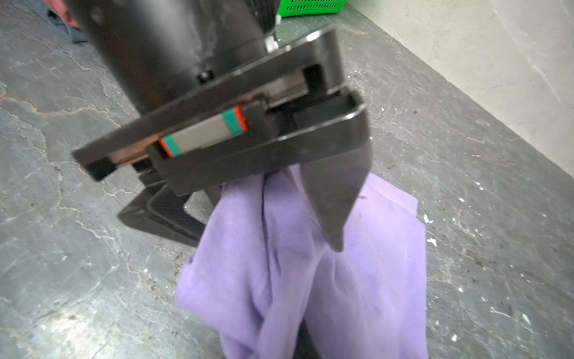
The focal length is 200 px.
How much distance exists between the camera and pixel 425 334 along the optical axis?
0.568ft

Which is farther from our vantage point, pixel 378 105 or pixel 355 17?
pixel 355 17

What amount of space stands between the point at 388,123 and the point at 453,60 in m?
0.27

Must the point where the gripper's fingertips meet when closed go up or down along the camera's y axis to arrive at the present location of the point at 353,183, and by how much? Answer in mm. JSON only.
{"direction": "up", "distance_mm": 49}

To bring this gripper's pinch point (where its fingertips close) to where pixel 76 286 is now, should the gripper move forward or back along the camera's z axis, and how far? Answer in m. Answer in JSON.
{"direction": "forward", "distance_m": 0.037}

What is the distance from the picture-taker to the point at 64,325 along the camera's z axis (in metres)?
0.12

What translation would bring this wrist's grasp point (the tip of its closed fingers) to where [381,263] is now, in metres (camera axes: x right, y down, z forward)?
(0.101, 0.023, 0.093)

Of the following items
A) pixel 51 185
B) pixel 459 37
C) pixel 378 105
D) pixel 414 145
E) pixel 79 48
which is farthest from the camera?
pixel 459 37

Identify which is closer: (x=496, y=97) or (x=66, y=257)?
(x=66, y=257)

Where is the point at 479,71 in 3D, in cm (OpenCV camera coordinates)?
(40.2, -19.8, 39.2)

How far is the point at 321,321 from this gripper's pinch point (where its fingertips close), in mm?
60

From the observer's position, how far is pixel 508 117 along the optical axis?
0.40 metres

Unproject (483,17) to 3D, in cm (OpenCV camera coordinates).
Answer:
(37.2, -26.9, 35.7)

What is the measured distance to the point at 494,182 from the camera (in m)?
0.29

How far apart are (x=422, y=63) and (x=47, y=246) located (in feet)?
1.96

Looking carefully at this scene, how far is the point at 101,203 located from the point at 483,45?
61.9cm

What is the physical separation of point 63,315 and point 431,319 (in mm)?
280

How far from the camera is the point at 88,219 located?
0.492 ft

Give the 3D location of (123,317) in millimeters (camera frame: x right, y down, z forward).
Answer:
(-98, 84, 131)

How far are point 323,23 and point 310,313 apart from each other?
1.450ft

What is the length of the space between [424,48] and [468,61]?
8.2 centimetres

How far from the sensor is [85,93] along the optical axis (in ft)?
0.64

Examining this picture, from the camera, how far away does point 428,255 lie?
0.21m

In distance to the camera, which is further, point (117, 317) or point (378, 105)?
point (378, 105)

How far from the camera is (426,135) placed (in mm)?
302

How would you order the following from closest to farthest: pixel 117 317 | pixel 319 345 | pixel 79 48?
1. pixel 319 345
2. pixel 117 317
3. pixel 79 48

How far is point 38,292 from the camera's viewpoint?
12.6cm
